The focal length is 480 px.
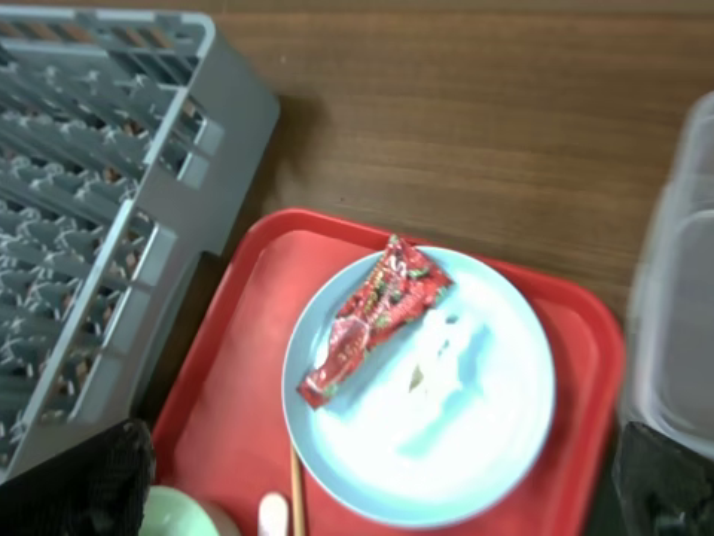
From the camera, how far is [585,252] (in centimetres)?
33.4

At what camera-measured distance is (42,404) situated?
0.315m

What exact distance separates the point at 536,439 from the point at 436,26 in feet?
1.188

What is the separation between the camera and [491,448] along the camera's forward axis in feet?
0.997

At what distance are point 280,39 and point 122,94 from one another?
0.526 ft

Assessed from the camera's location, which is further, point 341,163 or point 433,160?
point 341,163

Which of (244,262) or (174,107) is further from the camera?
(244,262)

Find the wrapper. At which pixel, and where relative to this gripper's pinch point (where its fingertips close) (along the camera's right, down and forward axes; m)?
[375, 314], offset (0.009, -0.001, 0.255)

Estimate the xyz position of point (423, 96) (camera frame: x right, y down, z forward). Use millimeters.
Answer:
(58, -150, 419)

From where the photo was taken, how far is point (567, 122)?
0.369 meters

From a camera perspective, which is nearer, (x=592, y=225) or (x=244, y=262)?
(x=592, y=225)

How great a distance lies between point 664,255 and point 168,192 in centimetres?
32.5

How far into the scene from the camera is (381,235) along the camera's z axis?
370 millimetres

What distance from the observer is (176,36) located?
16.39 inches

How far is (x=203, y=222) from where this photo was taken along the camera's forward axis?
40.3 cm

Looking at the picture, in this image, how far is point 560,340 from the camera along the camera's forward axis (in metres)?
0.319

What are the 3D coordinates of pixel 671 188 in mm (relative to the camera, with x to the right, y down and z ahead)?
(158, -40, 232)

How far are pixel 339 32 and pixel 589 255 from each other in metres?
0.318
